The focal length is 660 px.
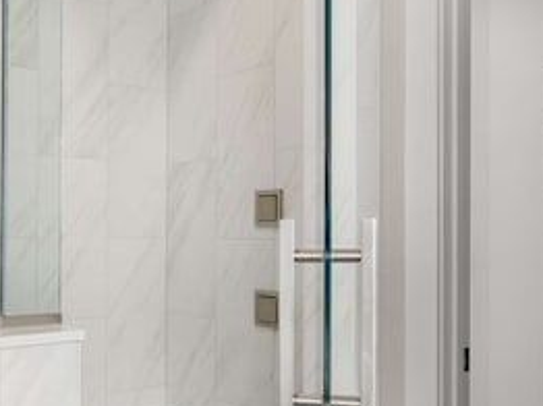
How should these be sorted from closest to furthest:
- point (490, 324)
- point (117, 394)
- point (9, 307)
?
point (9, 307)
point (490, 324)
point (117, 394)

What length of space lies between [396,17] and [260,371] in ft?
4.07

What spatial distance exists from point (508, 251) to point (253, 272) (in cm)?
79

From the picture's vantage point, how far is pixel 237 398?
2370 mm

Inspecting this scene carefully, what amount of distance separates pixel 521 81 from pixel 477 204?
0.46 m

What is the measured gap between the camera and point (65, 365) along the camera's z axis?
106 cm

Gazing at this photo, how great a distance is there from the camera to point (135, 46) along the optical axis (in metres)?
2.62

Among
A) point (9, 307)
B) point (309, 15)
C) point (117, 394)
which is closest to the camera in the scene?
point (9, 307)

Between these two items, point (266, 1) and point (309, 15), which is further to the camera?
point (266, 1)

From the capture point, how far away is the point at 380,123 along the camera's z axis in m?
1.59

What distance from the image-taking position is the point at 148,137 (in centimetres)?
265

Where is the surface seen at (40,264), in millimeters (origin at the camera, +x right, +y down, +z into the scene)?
(-401, 106, 1096)

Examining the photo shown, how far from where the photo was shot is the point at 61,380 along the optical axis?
1.05 meters

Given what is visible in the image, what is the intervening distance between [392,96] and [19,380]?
1.06 metres

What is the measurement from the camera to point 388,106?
1614 millimetres

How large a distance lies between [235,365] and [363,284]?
1.49m

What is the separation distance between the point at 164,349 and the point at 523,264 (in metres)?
1.33

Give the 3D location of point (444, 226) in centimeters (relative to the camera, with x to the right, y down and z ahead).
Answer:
(38, 6, 160)

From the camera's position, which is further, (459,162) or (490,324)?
(490,324)

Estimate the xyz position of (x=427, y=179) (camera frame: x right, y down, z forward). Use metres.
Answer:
(0.34, -0.05, 1.60)

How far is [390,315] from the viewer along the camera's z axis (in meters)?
1.62

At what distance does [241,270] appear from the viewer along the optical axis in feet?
7.79

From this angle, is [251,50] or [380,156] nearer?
[380,156]
